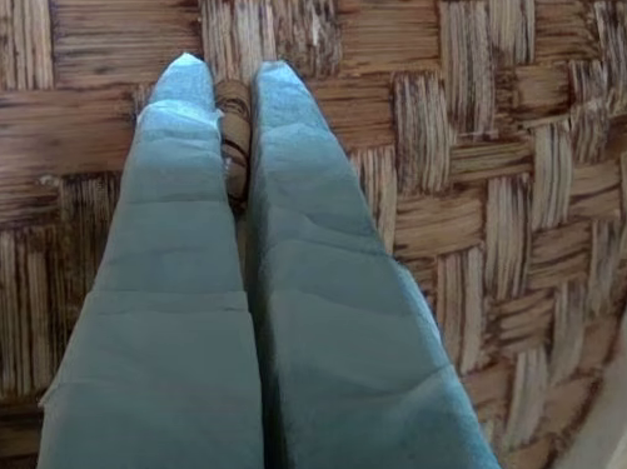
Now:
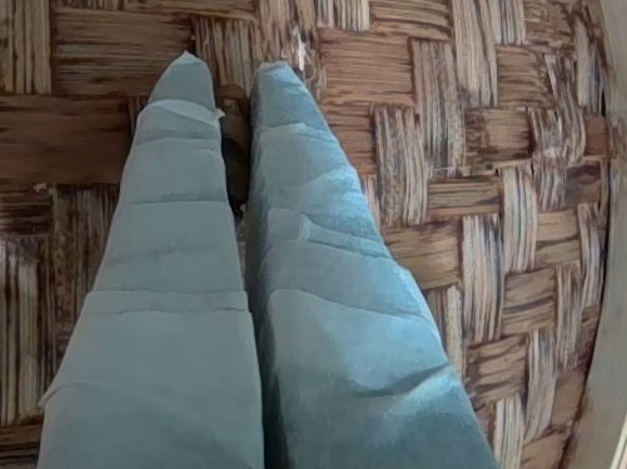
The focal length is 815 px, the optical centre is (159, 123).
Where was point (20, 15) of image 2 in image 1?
moved
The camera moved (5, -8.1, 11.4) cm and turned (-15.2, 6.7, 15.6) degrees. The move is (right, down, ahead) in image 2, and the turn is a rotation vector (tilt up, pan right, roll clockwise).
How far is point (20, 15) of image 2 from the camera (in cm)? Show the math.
In image 1: it moved, so can't triangulate
Depth by eye ≈ 12.5 cm
